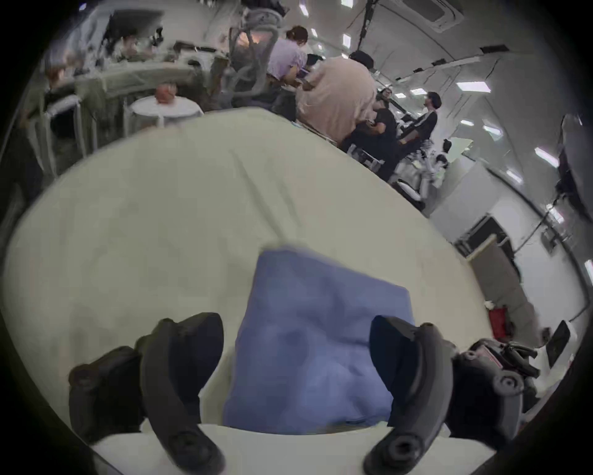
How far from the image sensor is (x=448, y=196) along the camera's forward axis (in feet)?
7.908

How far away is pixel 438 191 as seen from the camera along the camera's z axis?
2.746m

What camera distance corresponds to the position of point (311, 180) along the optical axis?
0.416 m

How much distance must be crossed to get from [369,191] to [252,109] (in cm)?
66.9

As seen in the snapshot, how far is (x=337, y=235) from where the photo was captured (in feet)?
1.035

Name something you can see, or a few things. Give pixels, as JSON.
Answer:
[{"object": "shirt", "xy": [315, 348]}]

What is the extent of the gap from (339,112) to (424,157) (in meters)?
2.257

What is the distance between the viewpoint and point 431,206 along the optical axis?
281.6 centimetres

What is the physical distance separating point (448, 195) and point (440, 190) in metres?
0.303

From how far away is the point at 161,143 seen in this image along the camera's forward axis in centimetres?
26.4

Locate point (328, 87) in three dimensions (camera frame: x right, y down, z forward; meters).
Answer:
(0.205, -0.972, 0.847)

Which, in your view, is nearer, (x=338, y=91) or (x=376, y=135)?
(x=338, y=91)

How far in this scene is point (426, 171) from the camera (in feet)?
7.789

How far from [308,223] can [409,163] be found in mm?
3966

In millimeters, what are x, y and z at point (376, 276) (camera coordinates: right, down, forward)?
(142, 68, 291)

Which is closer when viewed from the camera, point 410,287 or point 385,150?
point 410,287

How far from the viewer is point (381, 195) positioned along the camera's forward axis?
0.651m

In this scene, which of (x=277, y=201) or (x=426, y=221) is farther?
(x=426, y=221)
